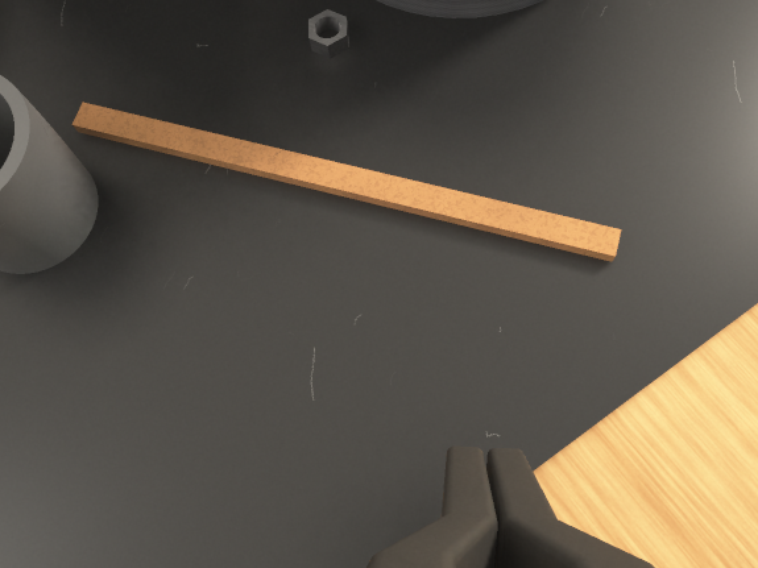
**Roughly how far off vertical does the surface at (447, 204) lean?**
90°

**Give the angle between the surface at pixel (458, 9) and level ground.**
81°

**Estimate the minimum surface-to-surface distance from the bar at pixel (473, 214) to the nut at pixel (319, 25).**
39 mm

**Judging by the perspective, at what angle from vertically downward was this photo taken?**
20°

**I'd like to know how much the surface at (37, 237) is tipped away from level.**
87°

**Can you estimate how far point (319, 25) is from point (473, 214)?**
87 mm

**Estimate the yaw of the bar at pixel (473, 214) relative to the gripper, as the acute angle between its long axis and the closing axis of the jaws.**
14°

